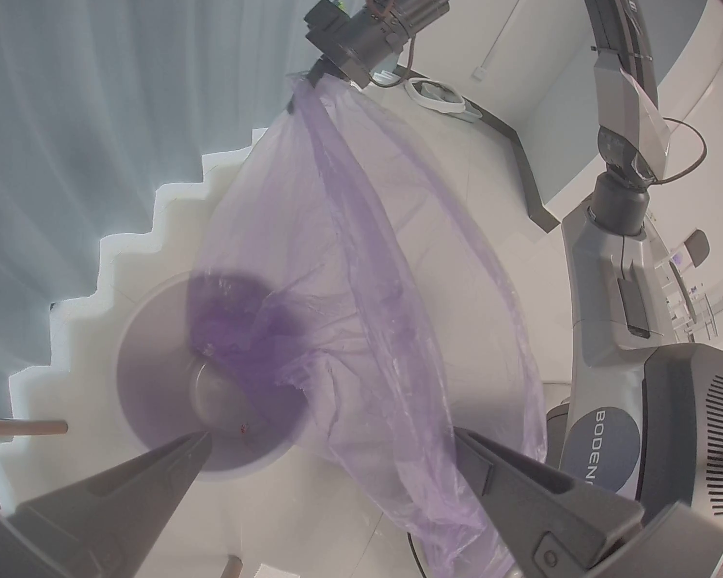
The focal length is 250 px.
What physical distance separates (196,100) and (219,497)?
2.677 ft

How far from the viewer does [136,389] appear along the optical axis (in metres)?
0.20

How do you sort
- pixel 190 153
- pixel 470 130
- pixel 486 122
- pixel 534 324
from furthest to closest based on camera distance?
pixel 486 122 → pixel 470 130 → pixel 534 324 → pixel 190 153

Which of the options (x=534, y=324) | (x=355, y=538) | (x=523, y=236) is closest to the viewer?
(x=355, y=538)

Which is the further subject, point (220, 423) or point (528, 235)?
point (528, 235)

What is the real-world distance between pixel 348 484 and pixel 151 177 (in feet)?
2.75

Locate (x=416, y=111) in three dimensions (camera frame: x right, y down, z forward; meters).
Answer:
(0.362, -1.078, 1.366)

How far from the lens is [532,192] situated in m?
1.21

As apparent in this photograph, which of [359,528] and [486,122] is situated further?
[486,122]

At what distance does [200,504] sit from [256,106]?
104.2 cm

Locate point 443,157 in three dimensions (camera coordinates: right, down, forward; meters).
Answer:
(0.401, -0.622, 1.122)

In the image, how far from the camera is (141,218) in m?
0.42

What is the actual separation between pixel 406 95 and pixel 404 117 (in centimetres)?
43.4

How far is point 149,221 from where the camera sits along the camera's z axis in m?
0.45

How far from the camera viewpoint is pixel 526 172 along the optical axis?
4.416 ft

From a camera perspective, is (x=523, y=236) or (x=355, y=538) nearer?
(x=355, y=538)

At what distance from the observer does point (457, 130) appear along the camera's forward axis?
4.627 feet

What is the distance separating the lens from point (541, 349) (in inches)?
29.25

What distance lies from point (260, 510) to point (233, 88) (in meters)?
0.96

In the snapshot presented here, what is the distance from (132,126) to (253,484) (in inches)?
30.03

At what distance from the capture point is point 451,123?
4.733 feet

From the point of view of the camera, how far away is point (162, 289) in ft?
0.75

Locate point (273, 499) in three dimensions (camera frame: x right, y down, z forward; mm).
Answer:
(-144, 371, 335)
